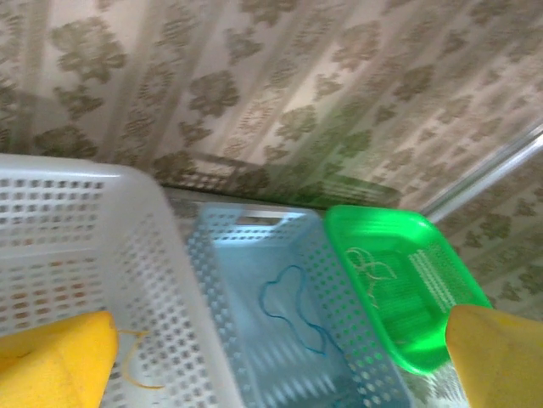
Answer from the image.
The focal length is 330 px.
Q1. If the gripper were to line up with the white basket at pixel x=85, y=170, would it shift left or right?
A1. left

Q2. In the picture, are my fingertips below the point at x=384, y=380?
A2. no

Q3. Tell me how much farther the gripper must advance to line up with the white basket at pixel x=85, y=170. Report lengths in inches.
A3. 8.6 inches

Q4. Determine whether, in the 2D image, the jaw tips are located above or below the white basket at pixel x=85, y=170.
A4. below

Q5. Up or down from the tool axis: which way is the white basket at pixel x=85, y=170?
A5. down

